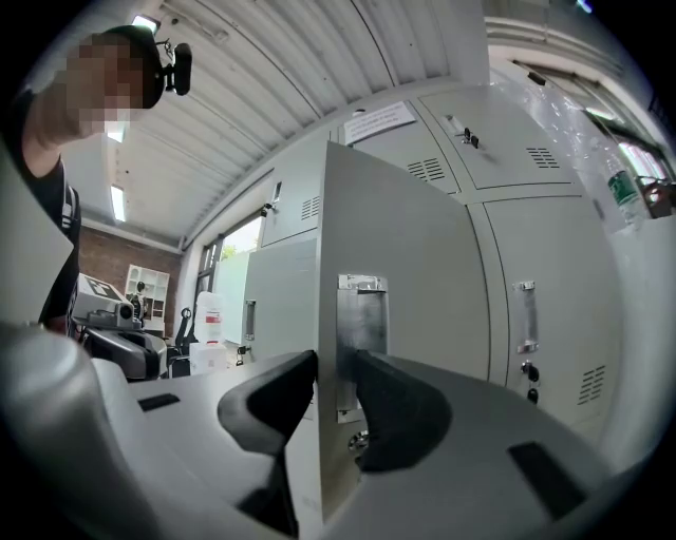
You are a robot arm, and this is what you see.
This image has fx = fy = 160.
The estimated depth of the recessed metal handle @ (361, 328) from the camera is 4.4 in.
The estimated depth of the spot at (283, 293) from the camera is 14.7 in.
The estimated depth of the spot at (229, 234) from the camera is 99.1 in.
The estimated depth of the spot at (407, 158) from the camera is 11.8 in.
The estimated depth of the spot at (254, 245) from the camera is 77.8 in.
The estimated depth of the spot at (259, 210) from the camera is 81.0 in.
